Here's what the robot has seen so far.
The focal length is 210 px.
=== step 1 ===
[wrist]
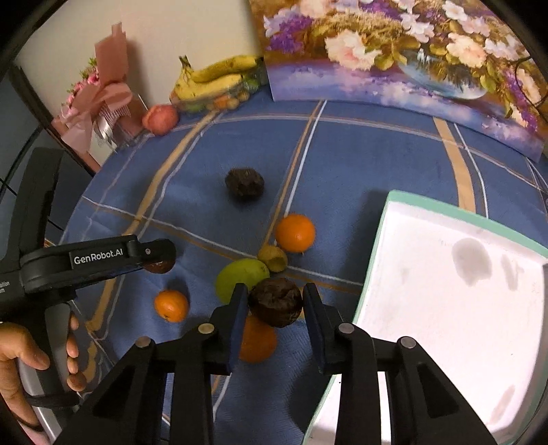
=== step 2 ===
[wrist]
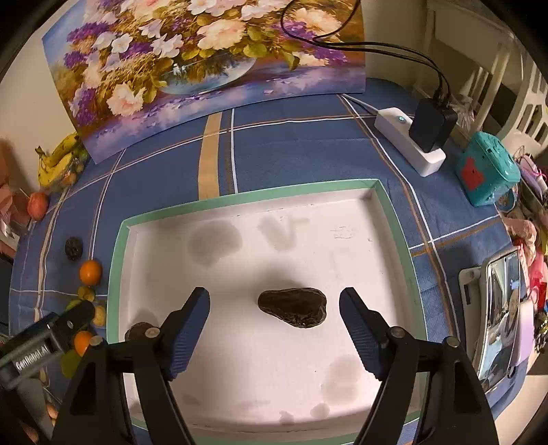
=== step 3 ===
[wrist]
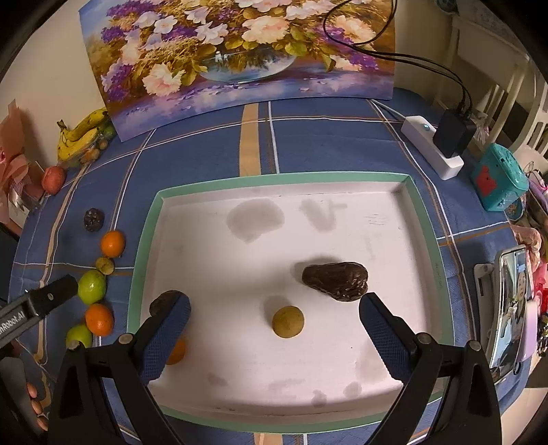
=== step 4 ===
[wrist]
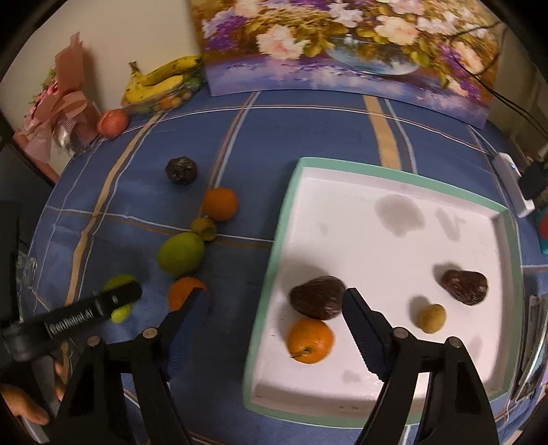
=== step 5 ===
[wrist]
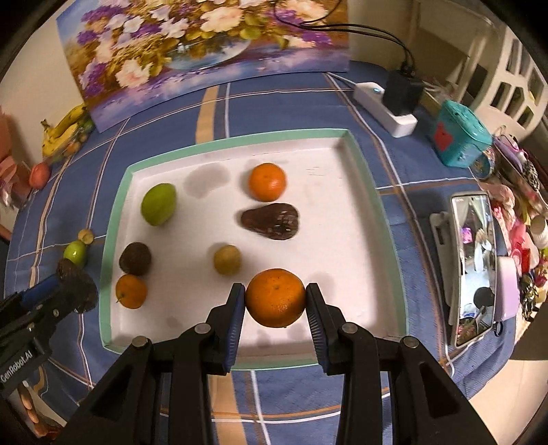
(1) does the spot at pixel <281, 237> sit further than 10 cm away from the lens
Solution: yes
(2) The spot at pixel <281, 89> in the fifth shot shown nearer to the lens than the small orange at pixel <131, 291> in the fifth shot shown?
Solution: no
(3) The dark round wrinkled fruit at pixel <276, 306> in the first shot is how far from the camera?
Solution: 11.5 cm
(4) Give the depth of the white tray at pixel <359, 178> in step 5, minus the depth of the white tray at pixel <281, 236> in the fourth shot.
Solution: 4.1 cm
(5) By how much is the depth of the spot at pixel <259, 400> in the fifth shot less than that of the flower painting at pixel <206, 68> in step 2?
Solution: 10.3 cm
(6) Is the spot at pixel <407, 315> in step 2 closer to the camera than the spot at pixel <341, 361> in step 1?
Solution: no
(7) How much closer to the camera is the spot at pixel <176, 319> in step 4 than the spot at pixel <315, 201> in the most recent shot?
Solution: 13.6 cm
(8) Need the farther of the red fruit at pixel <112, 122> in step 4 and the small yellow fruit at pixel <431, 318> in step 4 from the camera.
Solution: the red fruit
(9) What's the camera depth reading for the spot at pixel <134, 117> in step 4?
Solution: 38.4 cm
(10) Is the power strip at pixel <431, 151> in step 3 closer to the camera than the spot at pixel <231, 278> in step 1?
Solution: no
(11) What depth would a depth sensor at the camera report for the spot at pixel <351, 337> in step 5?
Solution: 7.0 cm
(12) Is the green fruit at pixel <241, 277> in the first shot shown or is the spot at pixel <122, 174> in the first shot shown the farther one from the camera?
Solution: the spot at pixel <122, 174> in the first shot shown
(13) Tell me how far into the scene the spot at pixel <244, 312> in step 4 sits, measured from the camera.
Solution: 17.4 cm
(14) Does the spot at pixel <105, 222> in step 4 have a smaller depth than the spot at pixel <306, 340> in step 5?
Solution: no
